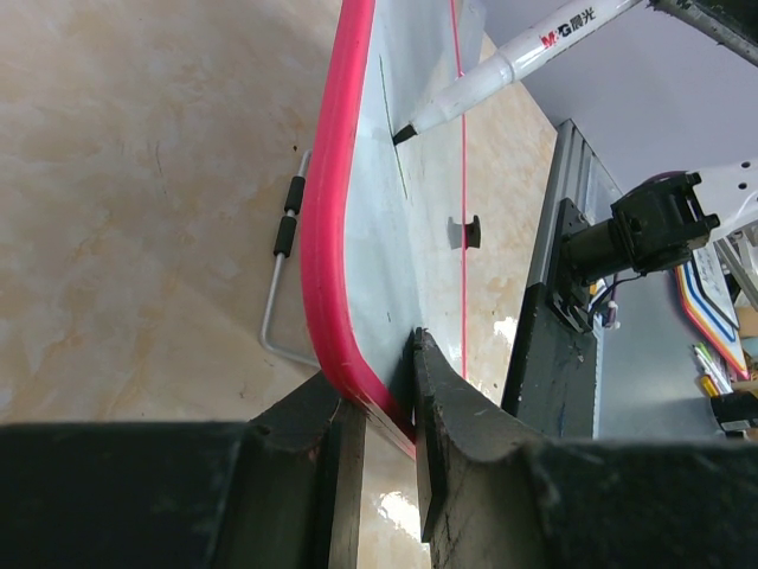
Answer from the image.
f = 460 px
How far in the gripper's pointing direction does the marker at (577, 18) lie beyond the fingertips? (Unit: centimeters) -> 4.2
In the left-right direction, how far is the marker at (577, 18) from the fingers? (Unit: centimeters) Use signs: + is left. -> -4.6
